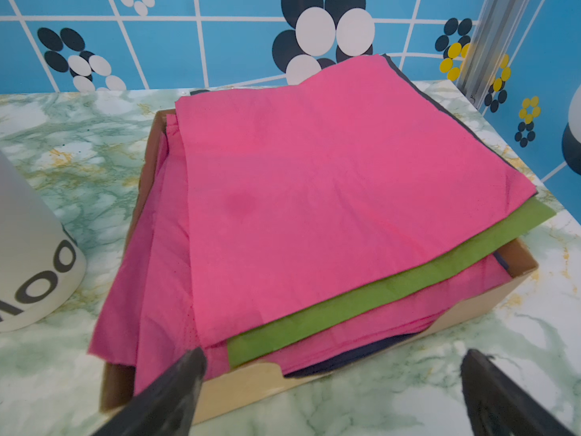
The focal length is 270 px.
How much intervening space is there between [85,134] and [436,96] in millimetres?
432

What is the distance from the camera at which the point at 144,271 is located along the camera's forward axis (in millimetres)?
148

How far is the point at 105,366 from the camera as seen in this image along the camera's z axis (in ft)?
0.382

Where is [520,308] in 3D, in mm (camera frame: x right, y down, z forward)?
(160, 59, 164)

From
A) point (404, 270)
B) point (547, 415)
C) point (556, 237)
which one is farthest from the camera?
point (556, 237)

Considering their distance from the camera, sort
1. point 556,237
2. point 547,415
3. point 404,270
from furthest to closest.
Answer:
point 556,237, point 404,270, point 547,415

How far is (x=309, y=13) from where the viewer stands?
1.148ft

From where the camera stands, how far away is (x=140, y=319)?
0.132m

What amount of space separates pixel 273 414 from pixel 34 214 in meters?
0.171

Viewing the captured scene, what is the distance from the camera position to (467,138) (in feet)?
0.557

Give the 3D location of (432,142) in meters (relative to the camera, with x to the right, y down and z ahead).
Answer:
(0.105, -0.052, 0.181)

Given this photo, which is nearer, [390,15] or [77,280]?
[77,280]

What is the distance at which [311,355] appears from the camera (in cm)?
13.0

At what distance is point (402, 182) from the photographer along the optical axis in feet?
0.569

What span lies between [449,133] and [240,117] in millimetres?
167

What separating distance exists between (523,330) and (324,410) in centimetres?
13.6

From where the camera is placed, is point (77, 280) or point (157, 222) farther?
point (77, 280)

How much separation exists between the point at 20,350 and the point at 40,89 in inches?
15.38

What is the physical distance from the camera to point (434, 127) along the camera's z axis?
18.7 centimetres

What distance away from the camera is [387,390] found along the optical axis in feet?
0.486

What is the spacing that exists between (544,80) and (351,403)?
1.322 feet

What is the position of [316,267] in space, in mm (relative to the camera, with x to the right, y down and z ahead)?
(16, 25, 145)

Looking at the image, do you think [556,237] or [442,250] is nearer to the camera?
[442,250]
